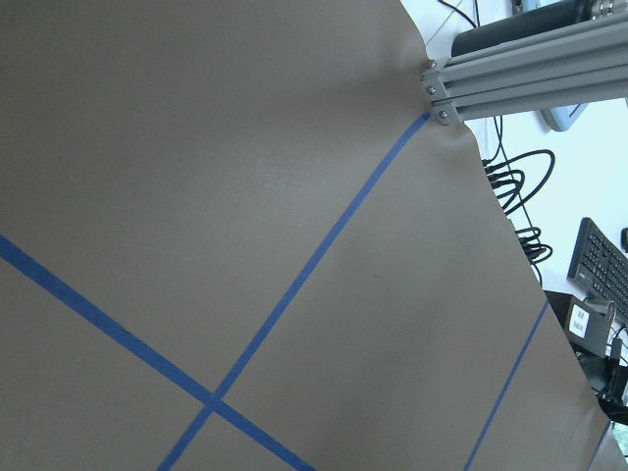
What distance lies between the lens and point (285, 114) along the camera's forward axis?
15.60 inches

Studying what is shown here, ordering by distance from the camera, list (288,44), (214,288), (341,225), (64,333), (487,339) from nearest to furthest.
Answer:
(64,333), (214,288), (288,44), (341,225), (487,339)

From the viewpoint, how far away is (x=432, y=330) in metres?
0.552

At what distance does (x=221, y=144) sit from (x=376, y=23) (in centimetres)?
21.6

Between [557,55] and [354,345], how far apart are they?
0.323 metres

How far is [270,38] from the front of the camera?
380 millimetres

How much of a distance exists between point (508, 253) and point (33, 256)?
22.79 inches

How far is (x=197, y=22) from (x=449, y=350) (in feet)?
1.544

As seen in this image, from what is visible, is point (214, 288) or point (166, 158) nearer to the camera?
point (166, 158)

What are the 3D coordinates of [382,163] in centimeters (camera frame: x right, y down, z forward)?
(7.1, -7.8, 47.7)

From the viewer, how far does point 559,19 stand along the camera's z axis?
55.6cm

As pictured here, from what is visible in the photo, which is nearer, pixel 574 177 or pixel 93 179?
pixel 93 179

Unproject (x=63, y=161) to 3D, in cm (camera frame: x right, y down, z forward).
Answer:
(-16.0, -4.9, 29.1)

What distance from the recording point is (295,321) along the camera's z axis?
42.3cm

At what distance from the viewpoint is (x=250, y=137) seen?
37.7 centimetres

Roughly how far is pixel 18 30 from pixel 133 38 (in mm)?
69

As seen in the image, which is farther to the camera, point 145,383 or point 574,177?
point 574,177

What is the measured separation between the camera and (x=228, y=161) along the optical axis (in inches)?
14.38

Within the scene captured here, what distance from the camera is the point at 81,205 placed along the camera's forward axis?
0.300 metres

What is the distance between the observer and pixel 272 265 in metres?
0.401

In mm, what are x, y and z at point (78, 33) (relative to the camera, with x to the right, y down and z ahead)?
(-150, -130, 290)

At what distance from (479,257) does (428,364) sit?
0.157 metres

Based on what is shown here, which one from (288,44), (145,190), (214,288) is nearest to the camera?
(145,190)
